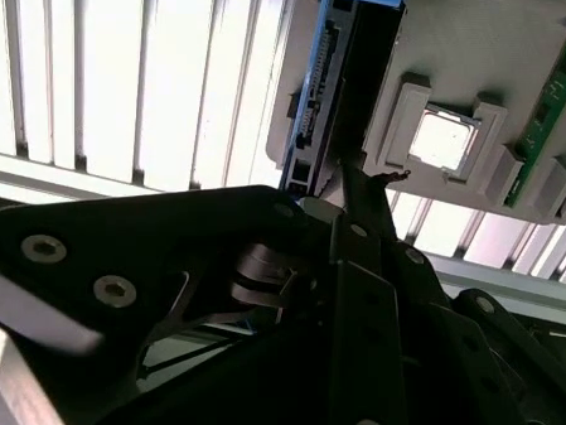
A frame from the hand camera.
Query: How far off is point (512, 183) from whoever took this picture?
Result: Approx. 29.8 cm.
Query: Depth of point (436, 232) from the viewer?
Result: Approx. 35.0 cm.
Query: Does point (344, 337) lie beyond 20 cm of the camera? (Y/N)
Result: N.
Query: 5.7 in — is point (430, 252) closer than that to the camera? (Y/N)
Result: N.
